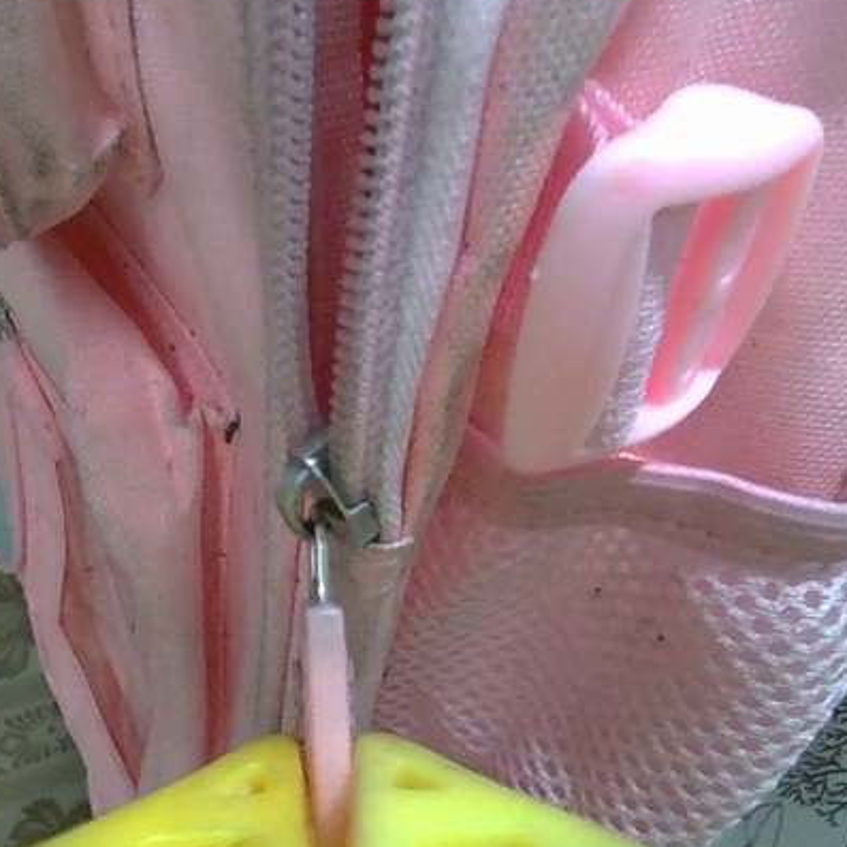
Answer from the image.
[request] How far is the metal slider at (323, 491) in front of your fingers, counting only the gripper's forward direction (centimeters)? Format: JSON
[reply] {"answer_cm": 1.7}
